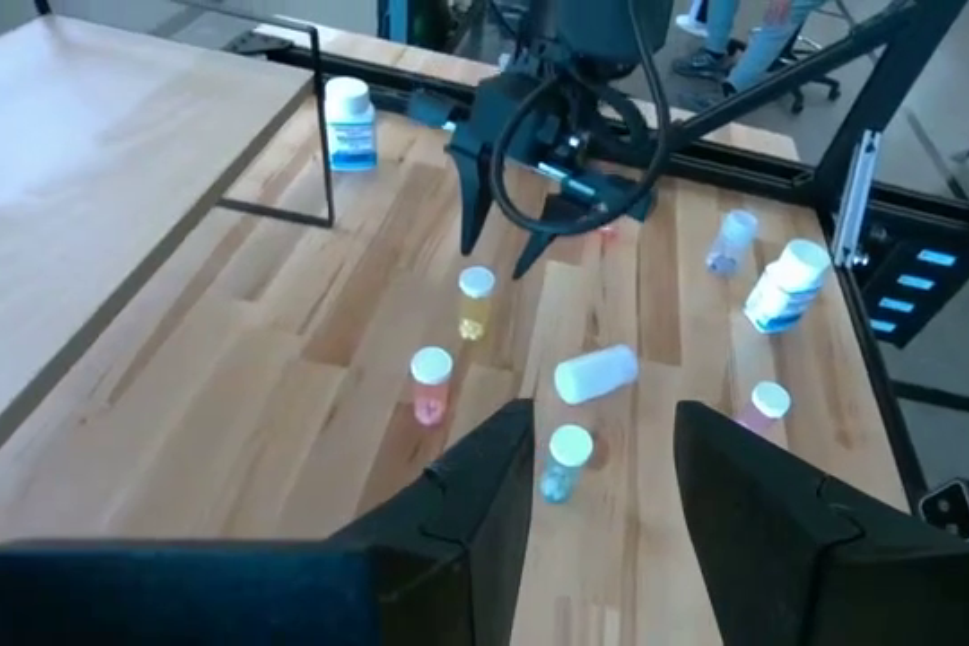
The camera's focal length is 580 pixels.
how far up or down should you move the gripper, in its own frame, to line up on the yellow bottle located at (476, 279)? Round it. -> It's 0.06m down.
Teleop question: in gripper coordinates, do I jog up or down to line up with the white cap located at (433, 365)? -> Move down.
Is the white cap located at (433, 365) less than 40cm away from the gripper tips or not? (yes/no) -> Yes
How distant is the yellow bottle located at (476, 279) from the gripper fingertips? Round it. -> Something like 0.34m.
